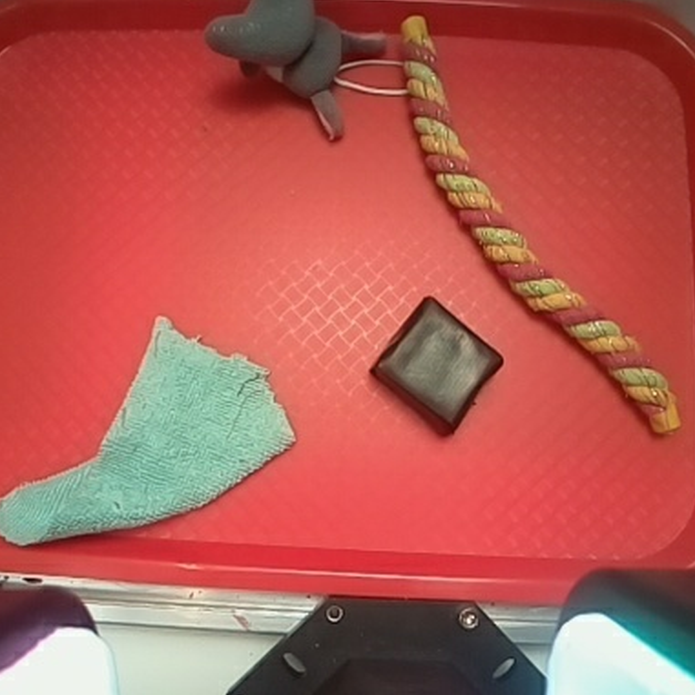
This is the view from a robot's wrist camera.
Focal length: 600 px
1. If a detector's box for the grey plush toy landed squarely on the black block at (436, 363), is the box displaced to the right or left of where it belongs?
Right
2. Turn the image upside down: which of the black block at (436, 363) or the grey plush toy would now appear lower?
The grey plush toy
